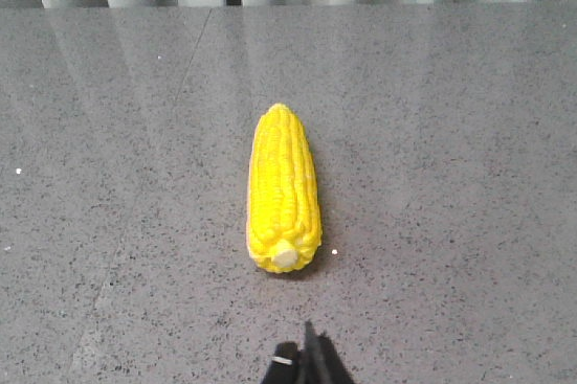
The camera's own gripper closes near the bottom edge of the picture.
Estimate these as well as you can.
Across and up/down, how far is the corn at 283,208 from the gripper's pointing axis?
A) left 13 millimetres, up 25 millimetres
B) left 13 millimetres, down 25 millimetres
B
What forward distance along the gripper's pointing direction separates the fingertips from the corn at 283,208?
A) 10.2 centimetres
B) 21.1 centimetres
B
